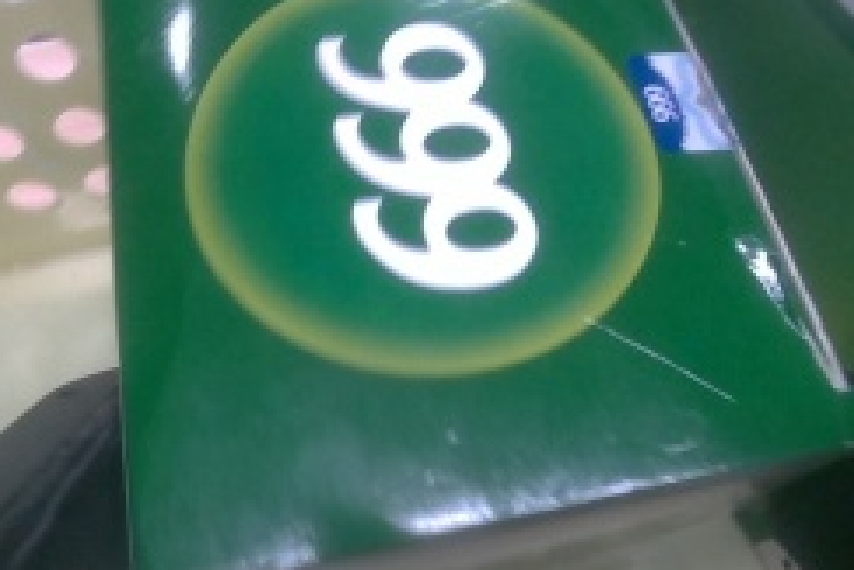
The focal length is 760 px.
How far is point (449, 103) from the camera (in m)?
0.082
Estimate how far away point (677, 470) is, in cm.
6.8
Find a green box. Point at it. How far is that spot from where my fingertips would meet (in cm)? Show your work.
Where the fingertips would meet: at (457, 407), depth ≈ 11.4 cm
Green box: at (470, 330), depth ≈ 7.3 cm
Ahead = object depth - fingertip depth = 7.3 - 11.4 = -4.1 cm
Right of the fingertips ≈ -0.2 cm
Down from the fingertips ≈ -1.0 cm
Straight-line distance = √(ahead² + right² + down²) = √((-4.1)² + (-0.2)² + (-1.0)²) = 4.2 cm
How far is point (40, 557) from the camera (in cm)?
6.6
